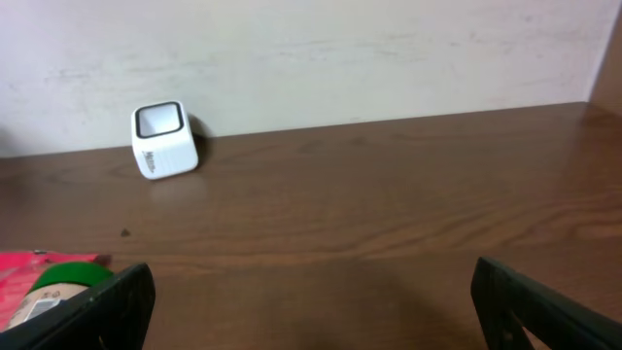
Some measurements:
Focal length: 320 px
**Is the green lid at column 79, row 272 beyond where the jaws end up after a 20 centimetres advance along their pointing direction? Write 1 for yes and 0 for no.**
0

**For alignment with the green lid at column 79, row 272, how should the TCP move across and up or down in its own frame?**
You'd move 182 millimetres left and 103 millimetres down.

